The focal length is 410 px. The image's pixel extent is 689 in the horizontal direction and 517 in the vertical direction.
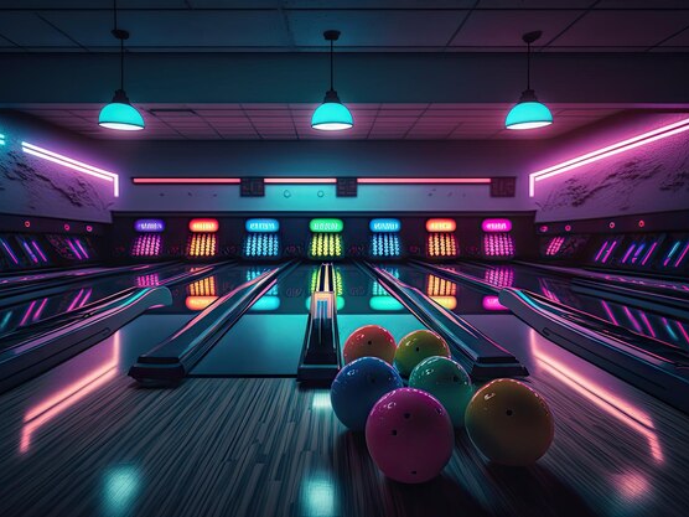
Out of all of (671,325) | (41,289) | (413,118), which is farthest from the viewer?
(413,118)

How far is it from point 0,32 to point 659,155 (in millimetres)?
6965

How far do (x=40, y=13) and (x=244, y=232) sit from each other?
4.06 metres

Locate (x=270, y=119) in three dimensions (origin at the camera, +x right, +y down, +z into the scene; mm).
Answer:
(-1018, -1908, 5588)

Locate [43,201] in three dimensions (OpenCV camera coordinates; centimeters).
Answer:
(-406, -77, 537)

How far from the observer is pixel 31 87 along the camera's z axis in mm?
4254

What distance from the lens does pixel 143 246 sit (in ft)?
22.4

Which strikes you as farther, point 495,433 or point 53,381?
point 53,381

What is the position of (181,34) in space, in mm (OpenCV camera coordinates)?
(-1536, -2111, 3792)

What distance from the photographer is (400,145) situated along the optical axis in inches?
275

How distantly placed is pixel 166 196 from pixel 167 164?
1.78 feet

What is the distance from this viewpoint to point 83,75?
430 centimetres

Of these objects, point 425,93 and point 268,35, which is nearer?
point 268,35

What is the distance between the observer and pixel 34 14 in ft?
11.0

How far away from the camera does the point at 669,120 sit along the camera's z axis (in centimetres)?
478

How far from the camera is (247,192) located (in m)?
6.91

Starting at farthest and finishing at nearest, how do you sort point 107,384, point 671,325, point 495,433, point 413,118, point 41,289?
point 413,118, point 41,289, point 671,325, point 107,384, point 495,433

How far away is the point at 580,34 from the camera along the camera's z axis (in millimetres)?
3930

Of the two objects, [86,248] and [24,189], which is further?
[86,248]

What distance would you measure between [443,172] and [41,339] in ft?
20.8

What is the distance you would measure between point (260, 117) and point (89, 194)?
3161 mm

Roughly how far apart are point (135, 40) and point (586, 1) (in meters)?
4.00

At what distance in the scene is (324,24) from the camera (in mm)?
3646
